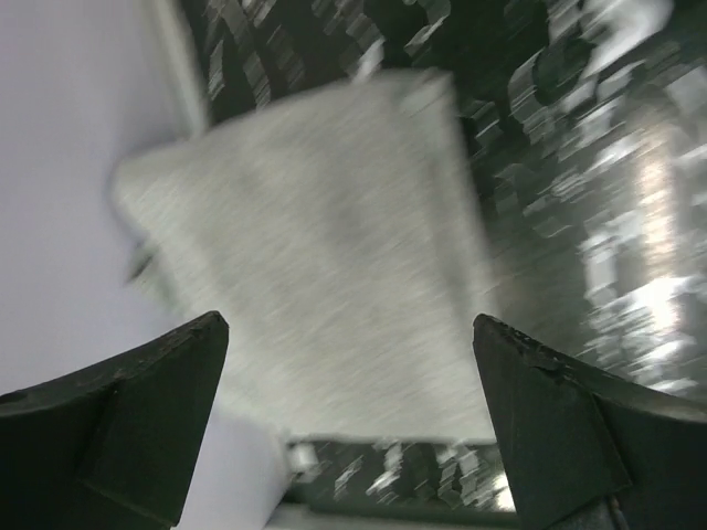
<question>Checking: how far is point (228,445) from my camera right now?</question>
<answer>32.2 cm</answer>
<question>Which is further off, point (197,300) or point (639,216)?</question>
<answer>Point (197,300)</answer>
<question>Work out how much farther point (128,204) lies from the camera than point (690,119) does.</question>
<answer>6.9 cm</answer>
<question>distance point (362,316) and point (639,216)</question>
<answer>16.8 cm</answer>
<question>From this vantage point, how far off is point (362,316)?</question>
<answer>29.1 cm</answer>
